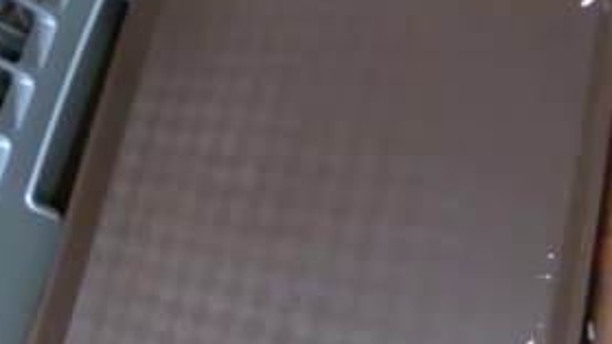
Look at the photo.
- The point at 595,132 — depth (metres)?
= 0.316
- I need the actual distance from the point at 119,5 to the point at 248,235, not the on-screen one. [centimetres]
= 18.4
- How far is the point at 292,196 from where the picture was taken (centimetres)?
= 38.2
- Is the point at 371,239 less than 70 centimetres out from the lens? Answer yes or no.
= yes
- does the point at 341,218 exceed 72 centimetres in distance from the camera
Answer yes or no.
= no
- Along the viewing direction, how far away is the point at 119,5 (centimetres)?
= 45.9
